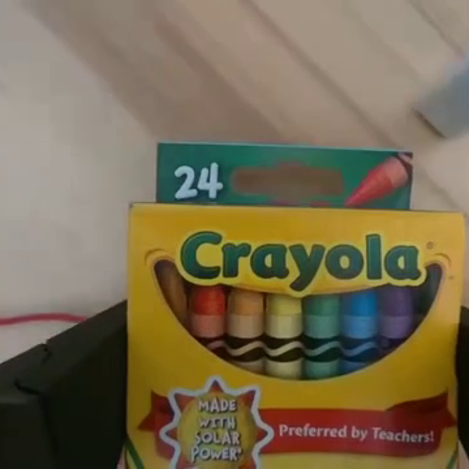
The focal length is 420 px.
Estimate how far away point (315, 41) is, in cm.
12.9
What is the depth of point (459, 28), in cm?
13.2
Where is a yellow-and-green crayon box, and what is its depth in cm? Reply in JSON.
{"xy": [241, 271], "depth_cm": 8.3}
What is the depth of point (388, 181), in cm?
10.8
